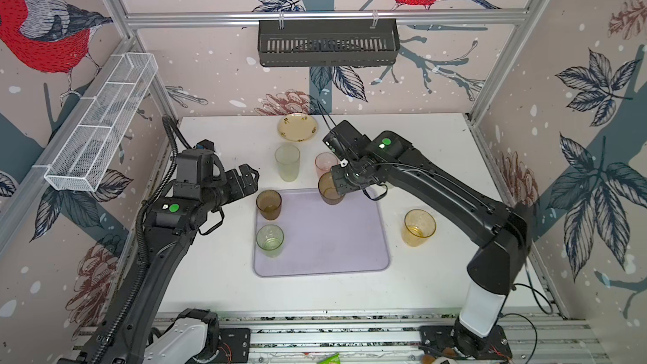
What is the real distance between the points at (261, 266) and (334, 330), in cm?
24.4
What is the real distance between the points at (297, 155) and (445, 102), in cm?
64.1
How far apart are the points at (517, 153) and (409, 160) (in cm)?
69.4
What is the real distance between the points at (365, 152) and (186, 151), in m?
0.333
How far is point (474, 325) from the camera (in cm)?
62.2
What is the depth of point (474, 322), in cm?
61.8
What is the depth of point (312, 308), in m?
0.808
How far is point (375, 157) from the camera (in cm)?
54.4
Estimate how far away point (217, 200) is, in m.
0.626
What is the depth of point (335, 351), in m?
0.738
